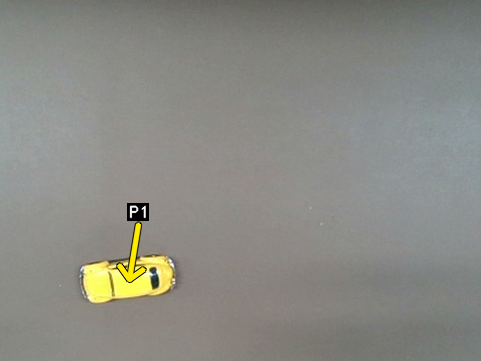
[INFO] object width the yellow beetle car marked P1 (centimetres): 4.3
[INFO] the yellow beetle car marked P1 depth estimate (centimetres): 51.4
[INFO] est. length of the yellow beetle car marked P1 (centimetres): 11.2
